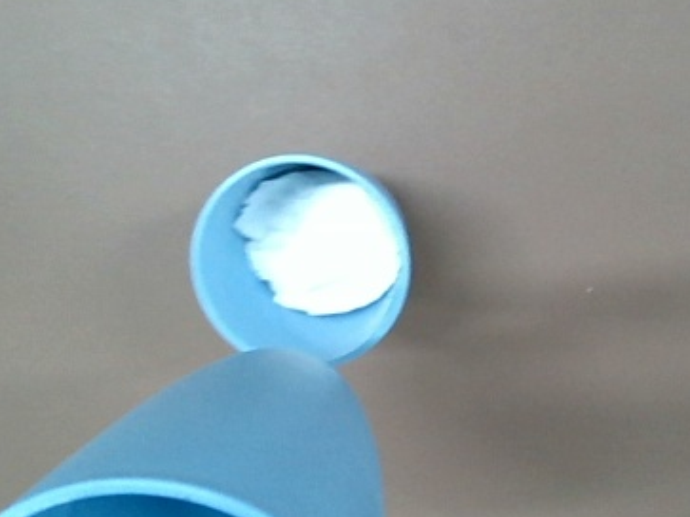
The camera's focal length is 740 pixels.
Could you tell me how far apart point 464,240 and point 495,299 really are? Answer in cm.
3.4 cm
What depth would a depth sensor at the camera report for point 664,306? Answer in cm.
35.4 cm
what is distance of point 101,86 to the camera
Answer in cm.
37.6 cm
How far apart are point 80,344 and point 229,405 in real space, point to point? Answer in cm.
27.1 cm
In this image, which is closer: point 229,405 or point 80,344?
point 229,405
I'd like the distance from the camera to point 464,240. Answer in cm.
36.3 cm
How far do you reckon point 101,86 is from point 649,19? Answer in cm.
26.1 cm
